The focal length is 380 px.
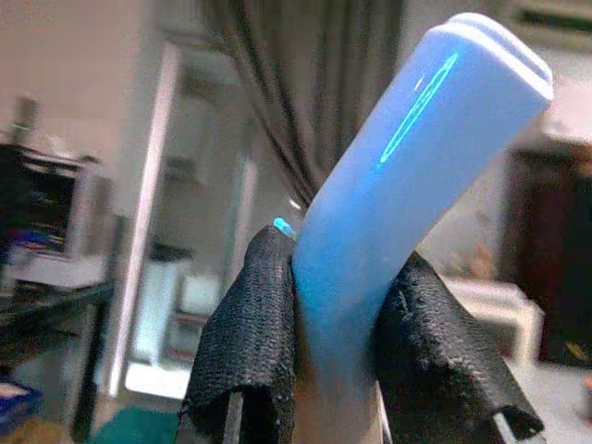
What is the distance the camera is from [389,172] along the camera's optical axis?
6.6cm

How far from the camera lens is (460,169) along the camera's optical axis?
0.067 metres

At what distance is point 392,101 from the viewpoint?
6.8 cm

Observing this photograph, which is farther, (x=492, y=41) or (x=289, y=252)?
(x=289, y=252)

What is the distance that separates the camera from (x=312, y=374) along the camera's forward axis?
3.09 inches

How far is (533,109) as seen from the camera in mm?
68

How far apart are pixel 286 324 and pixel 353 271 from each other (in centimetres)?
1.6

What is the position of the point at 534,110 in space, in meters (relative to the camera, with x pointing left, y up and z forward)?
(-0.044, 0.020, 0.069)

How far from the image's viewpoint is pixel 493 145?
68 millimetres

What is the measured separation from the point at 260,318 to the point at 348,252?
0.065 ft

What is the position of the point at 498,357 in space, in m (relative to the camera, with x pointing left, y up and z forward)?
(-0.034, -0.023, 0.062)

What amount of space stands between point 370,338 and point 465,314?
0.72 inches

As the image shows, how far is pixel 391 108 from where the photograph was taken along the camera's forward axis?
6.8 centimetres

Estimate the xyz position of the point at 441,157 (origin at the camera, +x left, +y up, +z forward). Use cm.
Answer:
(-2.5, 1.0, 6.5)

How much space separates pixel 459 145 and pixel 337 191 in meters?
0.023

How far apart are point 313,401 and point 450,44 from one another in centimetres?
7.5

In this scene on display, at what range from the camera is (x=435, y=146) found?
0.064 metres

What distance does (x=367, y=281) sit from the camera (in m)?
0.069

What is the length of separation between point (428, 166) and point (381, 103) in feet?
0.072
